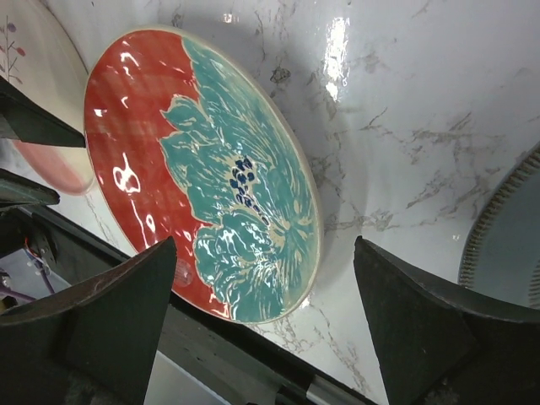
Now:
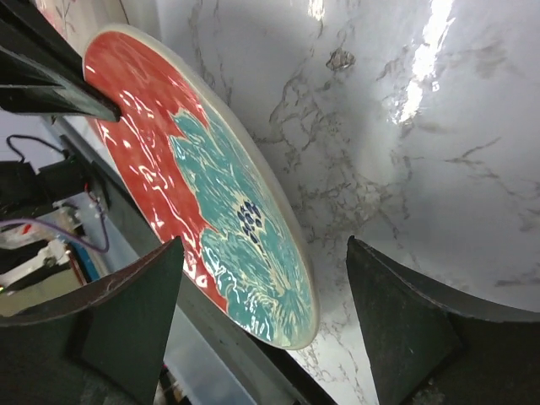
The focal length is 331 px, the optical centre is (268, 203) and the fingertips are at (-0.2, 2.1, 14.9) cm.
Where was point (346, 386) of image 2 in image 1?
[322, 346]
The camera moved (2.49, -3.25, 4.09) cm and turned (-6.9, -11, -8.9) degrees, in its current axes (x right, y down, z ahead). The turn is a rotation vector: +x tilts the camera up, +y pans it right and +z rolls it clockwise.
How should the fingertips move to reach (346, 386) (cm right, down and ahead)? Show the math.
In image 1: (322, 346)
Lens distortion: small
Without the rotation = (322, 346) rotated by (6.9, 11, 8.9) degrees = (366, 317)
Disparity in y = 317 - 386 = -69 px
Pixels from centre = 317 - 203 = 114 px
Depth = (focal length * move down - pixels from centre * move ahead) / disparity = (331 * (-3.25) - 114 * 4.09) / (-69) = (-1075.75 - 466.26) / (-69) = -1542.01 / (-69) = 22.3 cm
Right of the camera ≈ 5.4 cm
Down from the camera ≈ 12.5 cm
From the fingertips = (right, down, depth) - fingertips = (5.4, 12.5, 22.3) - (-0.2, 2.1, 14.9) = (5.6, 10.4, 7.4) cm
Is that point where the fingertips would close? no
